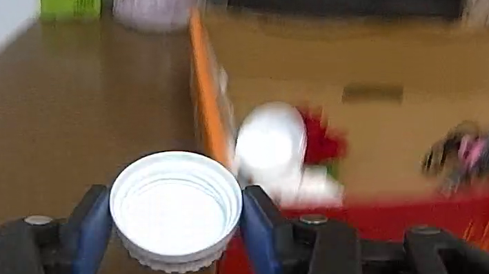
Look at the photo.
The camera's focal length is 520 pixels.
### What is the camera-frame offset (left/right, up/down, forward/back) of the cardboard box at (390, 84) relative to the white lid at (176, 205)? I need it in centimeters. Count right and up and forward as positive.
19, 3, 29

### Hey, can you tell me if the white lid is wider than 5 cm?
no

